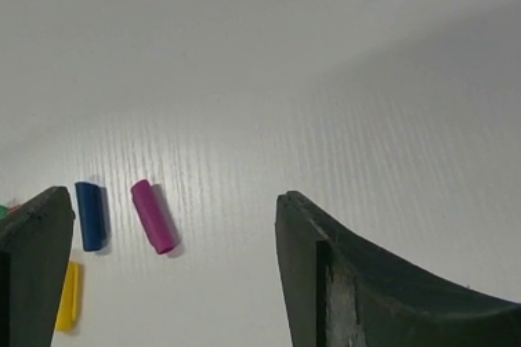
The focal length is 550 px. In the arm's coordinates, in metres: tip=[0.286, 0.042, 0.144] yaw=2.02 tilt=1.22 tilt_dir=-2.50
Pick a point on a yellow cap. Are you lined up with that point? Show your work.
Yellow cap: pixel (71, 306)
Where the gripper would land if lowered straight down: (316, 239)
Error right in the image ≈ -0.146 m
Error up in the image ≈ -0.033 m
Image right, in the arm's axes = (cos(yaw), sin(yaw)) = (cos(2.02), sin(2.02)) = (-0.434, 0.901)
Image up, in the arm's axes = (-sin(yaw), cos(yaw)) = (-0.901, -0.434)
Move = error right × image right + error up × image up = -0.146 × (-0.434, 0.901) + (-0.033) × (-0.901, -0.434) = (0.093, -0.117) m
New position = tip + move = (0.286, 0.042) + (0.093, -0.117) = (0.379, -0.075) m
Distance to move = √(0.093² + (-0.117)²) = 0.149 m
Lined up (within 0.02 m)? 0.149 ≥ 0.02, so no
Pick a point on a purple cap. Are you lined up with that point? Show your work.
Purple cap: pixel (148, 205)
Where the gripper would land if lowered straight down: (316, 239)
Error right in the image ≈ -0.090 m
Error up in the image ≈ 0.021 m
Image right, in the arm's axes = (cos(yaw), sin(yaw)) = (cos(2.02), sin(2.02)) = (-0.434, 0.901)
Image up, in the arm's axes = (-sin(yaw), cos(yaw)) = (-0.901, -0.434)
Move = error right × image right + error up × image up = -0.090 × (-0.434, 0.901) + 0.021 × (-0.901, -0.434) = (0.020, -0.090) m
New position = tip + move = (0.286, 0.042) + (0.020, -0.090) = (0.306, -0.048) m
Distance to move = √(0.020² + (-0.090)²) = 0.092 m
Lined up (within 0.02 m)? 0.092 ≥ 0.02, so no
